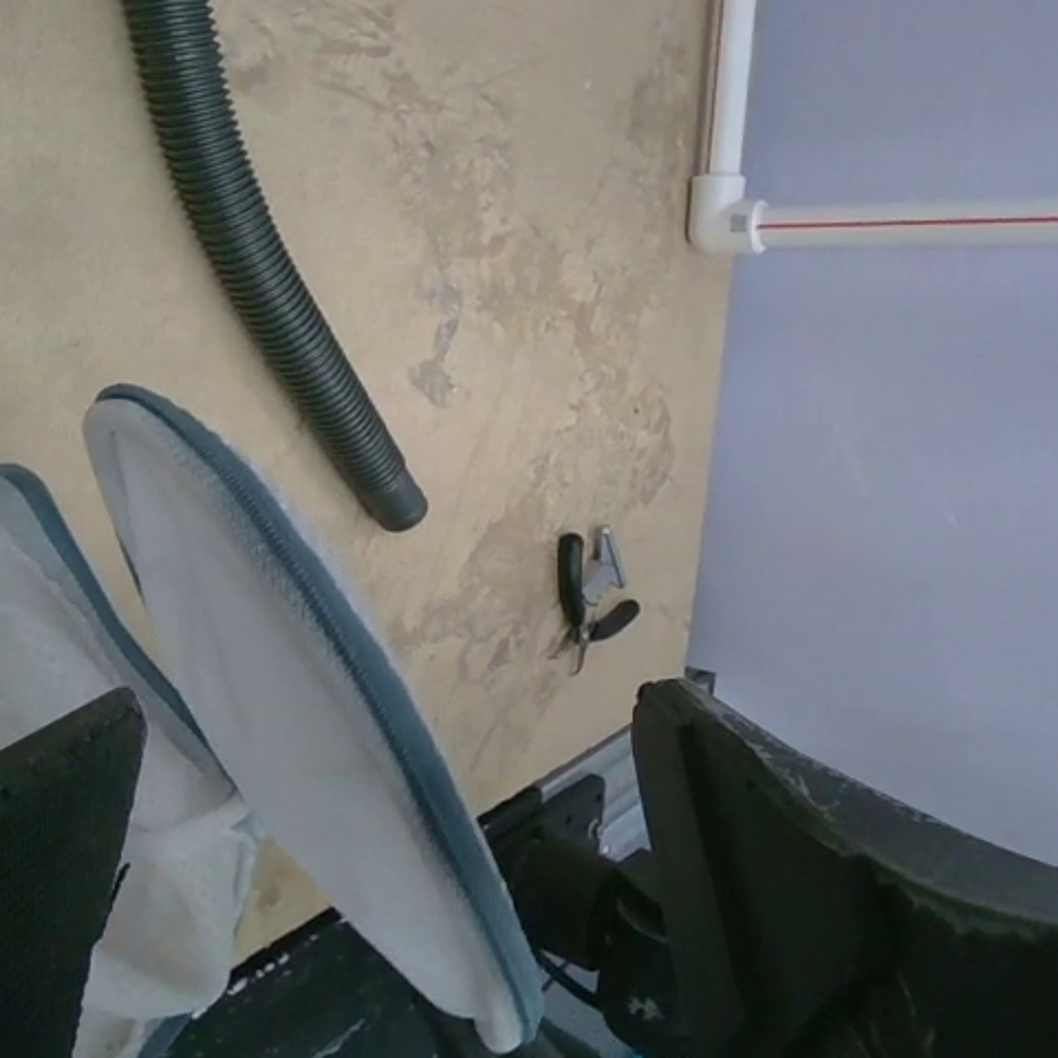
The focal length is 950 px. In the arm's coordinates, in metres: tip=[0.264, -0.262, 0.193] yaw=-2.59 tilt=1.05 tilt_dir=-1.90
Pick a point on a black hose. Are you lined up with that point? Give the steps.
Black hose: pixel (265, 274)
Where the gripper would land if it went straight down: (383, 691)
Gap right in the picture ≈ 0.125 m (measured in the arm's xy plane; from this camera angle, the point appears left of the landing spot)
Gap up in the picture ≈ 0.069 m
Picture right, in the arm's axes = (cos(yaw), sin(yaw)) = (cos(-2.59), sin(-2.59)) = (-0.852, -0.524)
Picture up, in the arm's axes = (-sin(yaw), cos(yaw)) = (0.524, -0.852)
Move = gap right × picture right + gap up × picture up = 0.125 × (-0.852, -0.524) + 0.069 × (0.524, -0.852) = (-0.070, -0.124) m
New position = tip + move = (0.264, -0.262) + (-0.070, -0.124) = (0.194, -0.386) m
Length of the move = √((-0.070)² + (-0.124)²) = 0.142 m
Lined up (within 0.02 m)? 0.142 ≥ 0.02, so no
